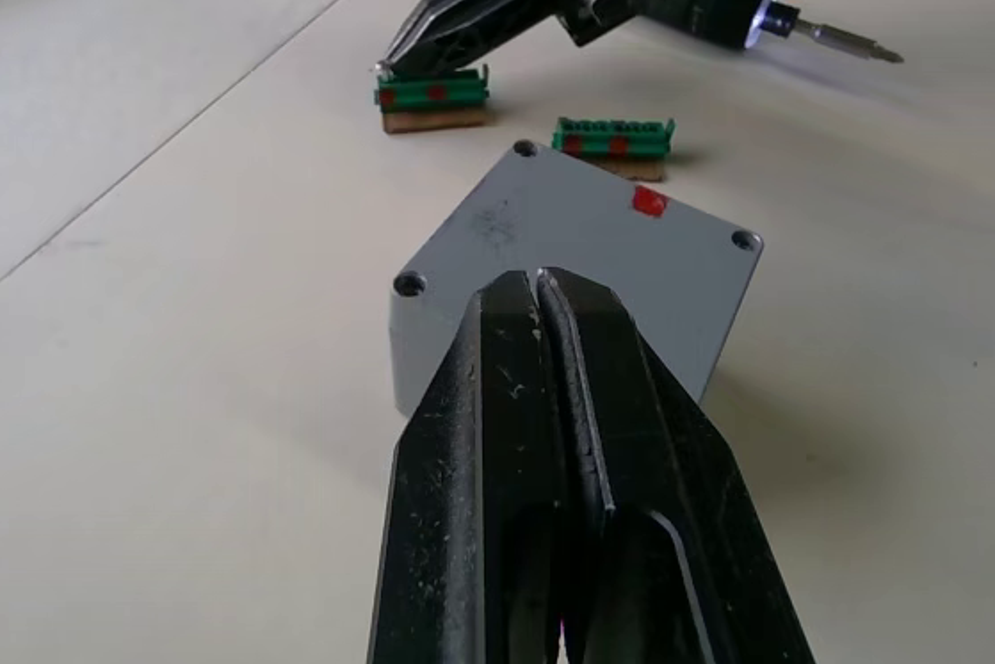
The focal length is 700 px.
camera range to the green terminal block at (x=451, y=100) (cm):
29
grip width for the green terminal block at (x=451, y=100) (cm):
2
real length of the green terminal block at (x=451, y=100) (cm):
5
